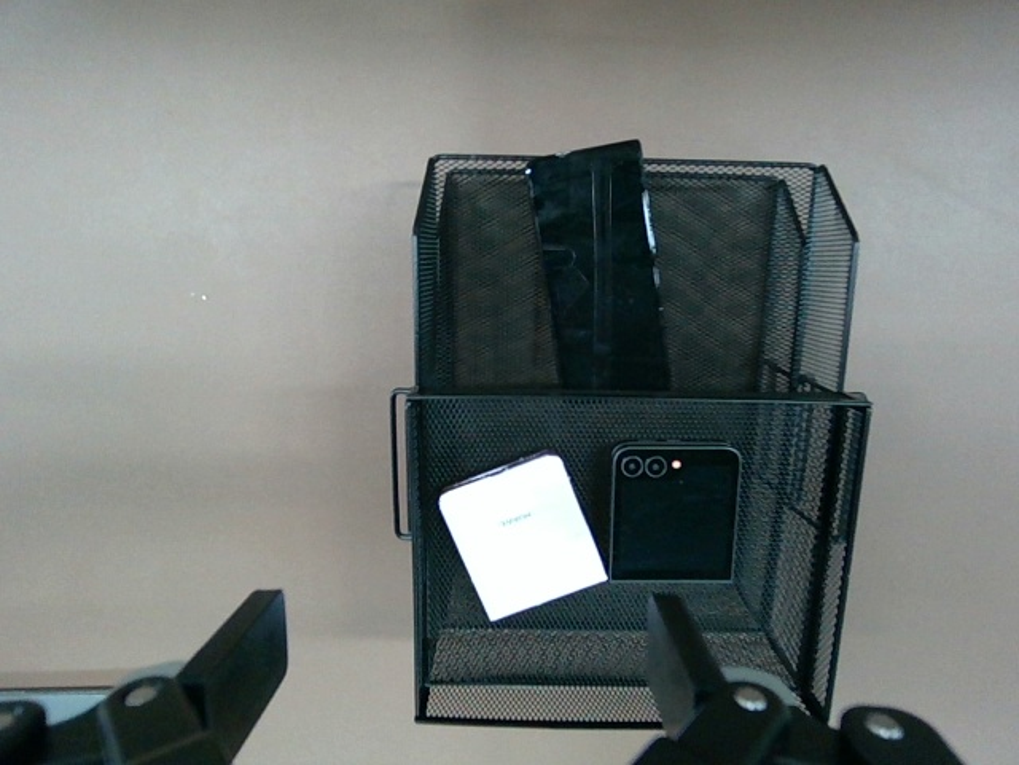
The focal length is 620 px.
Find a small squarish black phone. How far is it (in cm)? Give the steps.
Pixel: (674, 490)
Edge pixels: (612, 511), (737, 514)
Span in the image = √((737 - 612)² + (514 - 511)²) = 125 px
Physical span ≈ 7.0 cm
Distance = focal length · physical span / span in the image = 620 · 7.0 / 125 = 34.7 cm
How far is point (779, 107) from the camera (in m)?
0.435
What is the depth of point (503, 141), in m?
0.443
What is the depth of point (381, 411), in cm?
48.1
